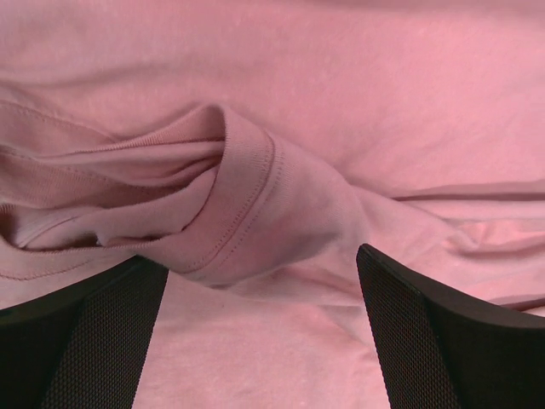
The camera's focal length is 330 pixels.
How far must you still advance to be level with the cloth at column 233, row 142? A rough figure will do. ~1 inch
Is the cloth rightward of where the gripper currently is? True or false? False
